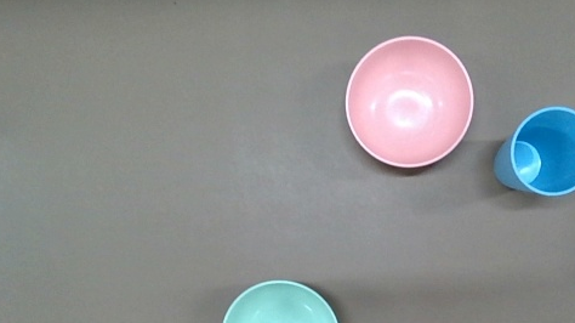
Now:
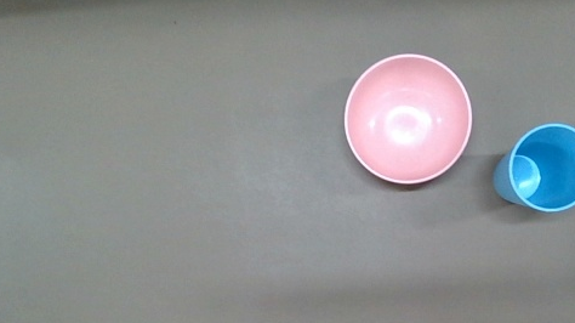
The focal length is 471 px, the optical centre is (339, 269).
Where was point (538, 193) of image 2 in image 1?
[539, 178]
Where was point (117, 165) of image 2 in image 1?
[114, 147]
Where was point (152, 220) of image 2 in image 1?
[149, 203]
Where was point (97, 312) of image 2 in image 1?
[93, 296]
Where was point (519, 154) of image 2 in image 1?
[520, 140]
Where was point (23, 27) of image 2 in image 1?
[20, 5]
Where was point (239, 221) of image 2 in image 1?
[238, 205]
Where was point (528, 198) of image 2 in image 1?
[529, 183]
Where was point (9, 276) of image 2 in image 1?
[4, 258]
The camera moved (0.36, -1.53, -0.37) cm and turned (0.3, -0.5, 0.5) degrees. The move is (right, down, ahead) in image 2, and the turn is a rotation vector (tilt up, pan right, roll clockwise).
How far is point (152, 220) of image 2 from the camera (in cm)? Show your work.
In image 1: (149, 203)
Lens distortion: small
Without the rotation = (149, 203) rotated by (-0.3, 0.5, -0.5) degrees = (153, 207)
Disparity in y = 207 - 220 = -13 px
Pixels from centre = 207 - 269 = -62 px
Depth = (focal length * move down - pixels from centre * move ahead) / disparity = (471 * (-1.53) - (-62) * (-0.37)) / (-13) = (-720.63 - 22.94) / (-13) = -743.57 / (-13) = 57.2 cm
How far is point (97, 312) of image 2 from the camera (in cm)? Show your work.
In image 1: (93, 296)
Lens distortion: small
Without the rotation = (93, 296) rotated by (-0.3, 0.5, -0.5) degrees = (98, 300)
Disparity in y = 300 - 312 = -12 px
Pixels from centre = 300 - 269 = 31 px
Depth = (focal length * move down - pixels from centre * move ahead) / disparity = (471 * (-1.53) - 31 * (-0.37)) / (-12) = (-720.63 - (-11.47)) / (-12) = -709.16 / (-12) = 59.1 cm
